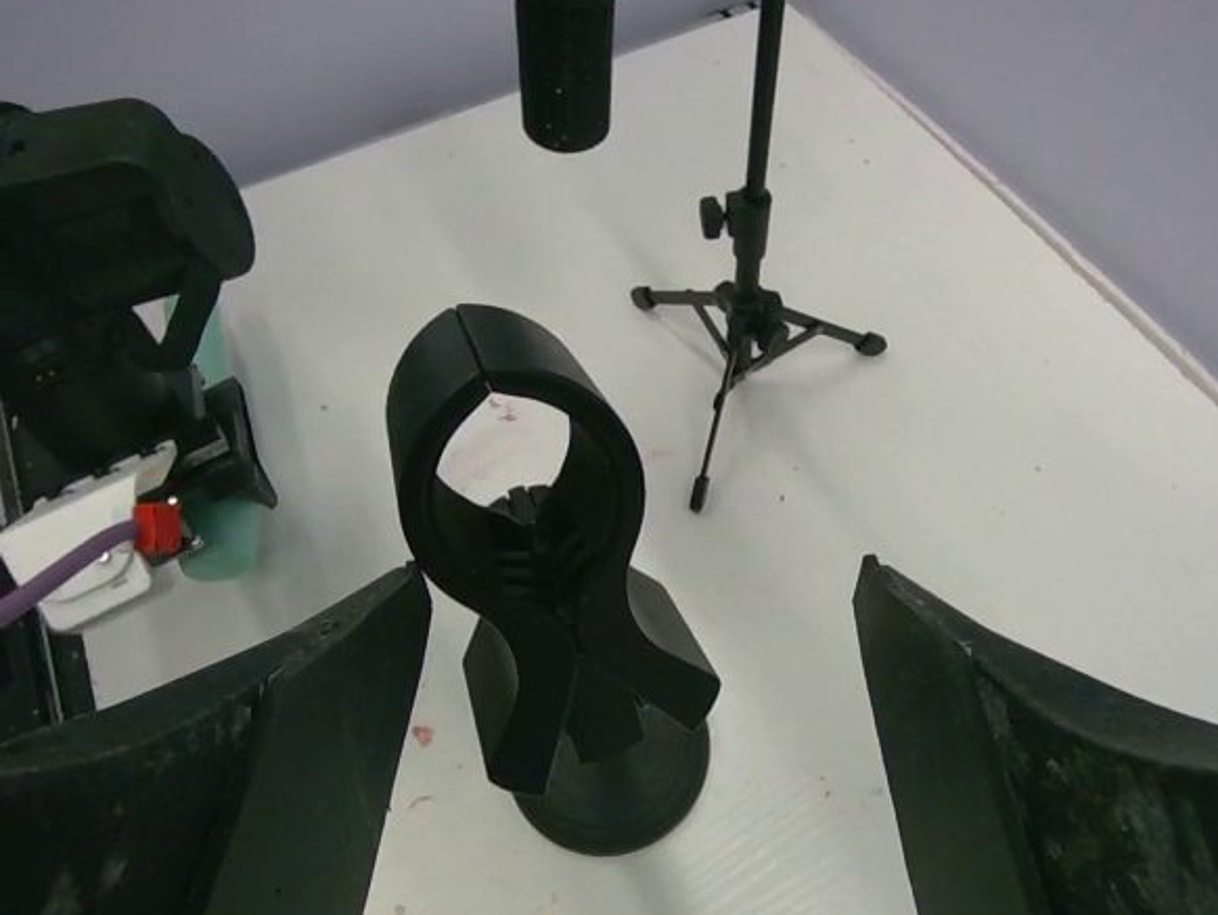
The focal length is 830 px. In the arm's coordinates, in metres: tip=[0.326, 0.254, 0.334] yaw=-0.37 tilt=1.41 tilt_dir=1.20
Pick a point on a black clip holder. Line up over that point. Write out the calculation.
Black clip holder: pixel (566, 666)
Spot straight below the gripper: (660, 831)
Gap right in the image ≈ -0.016 m
Gap up in the image ≈ -0.007 m (as if seen from straight overhead; perspective puts the point's pixel above the landing spot)
Image right, in the arm's axes = (cos(yaw), sin(yaw)) = (cos(-0.37), sin(-0.37)) = (0.932, -0.362)
Image up, in the arm's axes = (-sin(yaw), cos(yaw)) = (0.362, 0.932)
Move = gap right × image right + gap up × image up = -0.016 × (0.932, -0.362) + (-0.007) × (0.362, 0.932) = (-0.017, -0.001) m
Goal = tip + move = (0.326, 0.254) + (-0.017, -0.001) = (0.309, 0.253) m
Length of the move = √((-0.017)² + (-0.001)²) = 0.017 m
Already lined up (within 0.02 m)? 0.017 < 0.02, so yes
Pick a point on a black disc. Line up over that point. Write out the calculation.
Black disc: pixel (612, 807)
Spot straight below the gripper: (660, 831)
Gap right in the image ≈ -0.025 m
Gap up in the image ≈ 0.012 m
Image right, in the arm's axes = (cos(yaw), sin(yaw)) = (cos(-0.37), sin(-0.37)) = (0.932, -0.362)
Image up, in the arm's axes = (-sin(yaw), cos(yaw)) = (0.362, 0.932)
Move = gap right × image right + gap up × image up = -0.025 × (0.932, -0.362) + 0.012 × (0.362, 0.932) = (-0.019, 0.020) m
Goal = tip + move = (0.326, 0.254) + (-0.019, 0.020) = (0.307, 0.274) m
Length of the move = √((-0.019)² + 0.020²) = 0.028 m
Already lined up (within 0.02 m)? 0.028 ≥ 0.02, so no
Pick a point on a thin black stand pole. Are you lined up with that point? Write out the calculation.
Thin black stand pole: pixel (756, 338)
Spot straight below the gripper: (660, 831)
Gap right in the image ≈ 0.057 m
Gap up in the image ≈ 0.265 m
Image right, in the arm's axes = (cos(yaw), sin(yaw)) = (cos(-0.37), sin(-0.37)) = (0.932, -0.362)
Image up, in the arm's axes = (-sin(yaw), cos(yaw)) = (0.362, 0.932)
Move = gap right × image right + gap up × image up = 0.057 × (0.932, -0.362) + 0.265 × (0.362, 0.932) = (0.149, 0.226) m
Goal = tip + move = (0.326, 0.254) + (0.149, 0.226) = (0.475, 0.480) m
Length of the move = √(0.149² + 0.226²) = 0.271 m
Lined up (within 0.02 m)? 0.271 ≥ 0.02, so no
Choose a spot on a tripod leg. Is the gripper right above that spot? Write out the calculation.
Tripod leg: pixel (727, 384)
Spot straight below the gripper: (660, 831)
Gap right in the image ≈ 0.040 m
Gap up in the image ≈ 0.245 m
Image right, in the arm's axes = (cos(yaw), sin(yaw)) = (cos(-0.37), sin(-0.37)) = (0.932, -0.362)
Image up, in the arm's axes = (-sin(yaw), cos(yaw)) = (0.362, 0.932)
Move = gap right × image right + gap up × image up = 0.040 × (0.932, -0.362) + 0.245 × (0.362, 0.932) = (0.126, 0.214) m
Goal = tip + move = (0.326, 0.254) + (0.126, 0.214) = (0.452, 0.468) m
Length of the move = √(0.126² + 0.214²) = 0.248 m
Lined up (within 0.02 m)? 0.248 ≥ 0.02, so no
